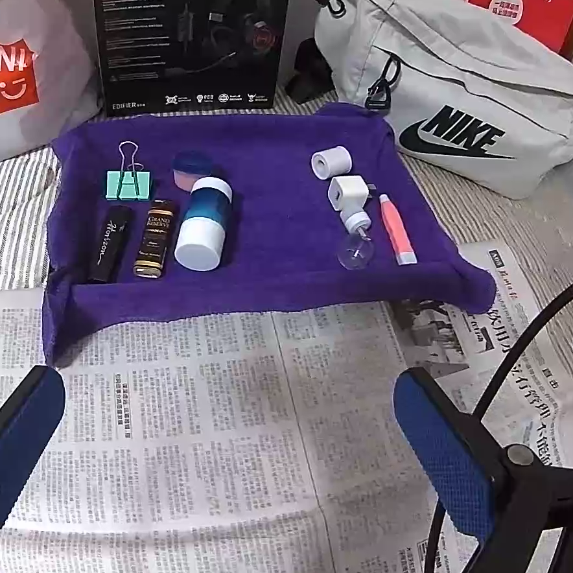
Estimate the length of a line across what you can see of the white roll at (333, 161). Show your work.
Actual size: about 4.2 cm
Edges: (312, 168), (351, 157)
Size in pixels = sqrt((351 - 312)^2 + (168 - 157)^2) = 41 px
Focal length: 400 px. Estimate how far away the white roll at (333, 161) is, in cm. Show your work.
Distance from the camera = focal length * actual size / size in pixels = 400 * 4.2 / 41 = 41.0 cm
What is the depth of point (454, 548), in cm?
19.1
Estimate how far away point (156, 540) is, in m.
0.20
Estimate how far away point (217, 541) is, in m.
0.20
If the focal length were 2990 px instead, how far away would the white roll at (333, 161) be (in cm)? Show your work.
Distance from the camera = focal length * actual size / size in pixels = 2990 * 4.2 / 41 = 306.3 cm
